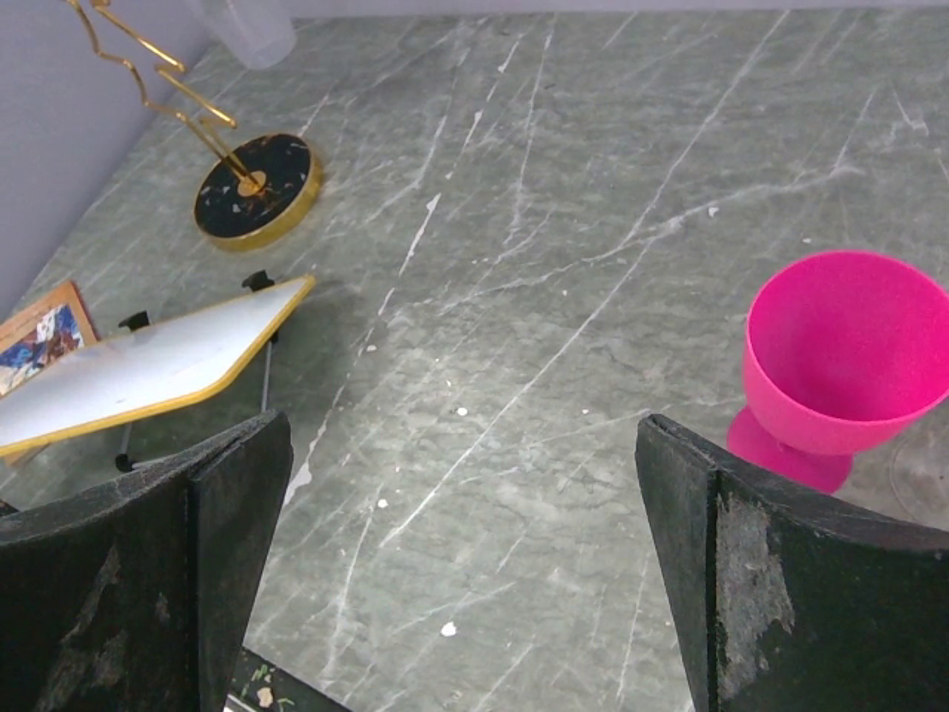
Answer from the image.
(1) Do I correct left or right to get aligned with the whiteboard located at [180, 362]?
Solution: left
